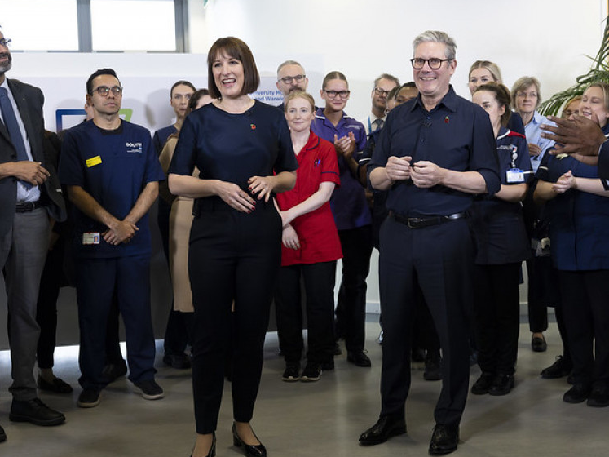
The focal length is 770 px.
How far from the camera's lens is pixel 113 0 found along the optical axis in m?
14.0

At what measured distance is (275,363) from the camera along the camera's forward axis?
501 cm

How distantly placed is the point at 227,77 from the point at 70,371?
107 inches

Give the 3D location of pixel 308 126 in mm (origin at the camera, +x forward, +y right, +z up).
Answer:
(4484, 24, 592)

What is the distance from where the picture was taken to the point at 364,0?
21.6 ft

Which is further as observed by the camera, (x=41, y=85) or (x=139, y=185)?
(x=41, y=85)

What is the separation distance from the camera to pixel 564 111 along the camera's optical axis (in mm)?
4431

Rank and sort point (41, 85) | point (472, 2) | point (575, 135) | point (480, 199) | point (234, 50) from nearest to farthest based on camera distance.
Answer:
point (575, 135) < point (234, 50) < point (480, 199) < point (41, 85) < point (472, 2)

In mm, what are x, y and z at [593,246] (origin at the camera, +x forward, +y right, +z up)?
(3886, 1473, -89)

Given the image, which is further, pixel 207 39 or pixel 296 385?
pixel 207 39

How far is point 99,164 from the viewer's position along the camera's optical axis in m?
4.17

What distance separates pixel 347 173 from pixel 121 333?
190 cm

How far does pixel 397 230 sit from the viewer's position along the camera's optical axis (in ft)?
10.8

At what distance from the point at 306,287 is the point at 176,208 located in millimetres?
911

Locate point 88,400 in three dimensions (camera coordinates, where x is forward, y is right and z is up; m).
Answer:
(4.11, -1.13, -0.90)

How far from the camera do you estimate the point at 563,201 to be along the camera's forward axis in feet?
13.3

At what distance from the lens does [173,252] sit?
4660 mm

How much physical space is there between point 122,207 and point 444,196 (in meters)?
1.86

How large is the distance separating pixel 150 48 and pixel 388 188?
11.9m

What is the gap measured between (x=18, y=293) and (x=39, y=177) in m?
0.58

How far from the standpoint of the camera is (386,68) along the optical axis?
6.53 m

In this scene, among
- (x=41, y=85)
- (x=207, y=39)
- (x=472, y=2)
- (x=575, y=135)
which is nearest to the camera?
(x=575, y=135)

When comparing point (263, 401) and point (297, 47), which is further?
point (297, 47)
